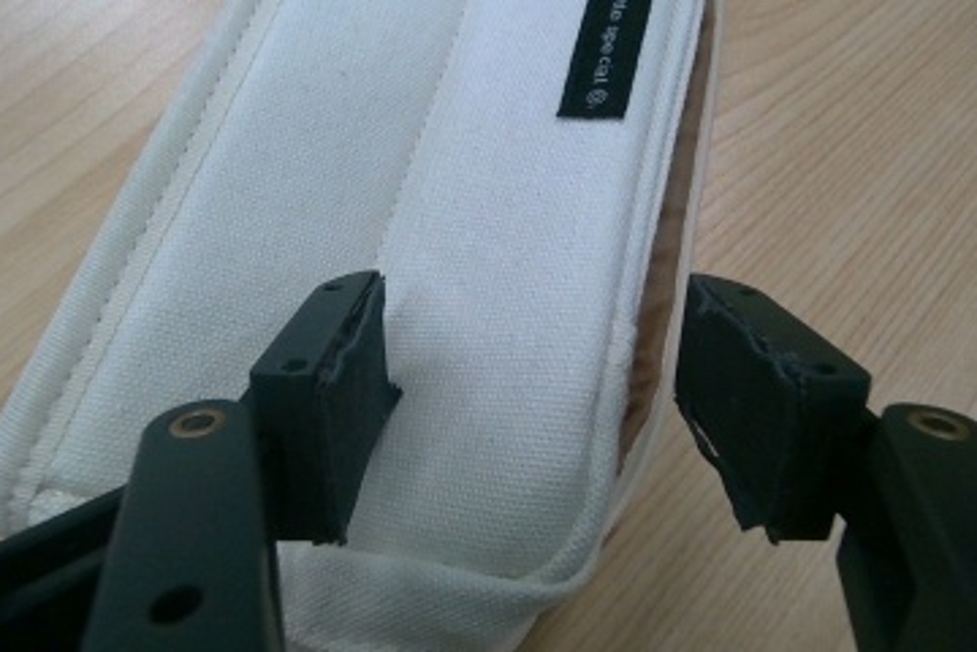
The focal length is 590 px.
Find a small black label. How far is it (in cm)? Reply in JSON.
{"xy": [606, 52], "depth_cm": 14.8}
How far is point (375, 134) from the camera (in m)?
0.151
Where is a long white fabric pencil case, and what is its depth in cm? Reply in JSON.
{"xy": [451, 142], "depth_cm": 14.6}
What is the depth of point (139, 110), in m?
0.157
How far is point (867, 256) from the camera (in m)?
0.150
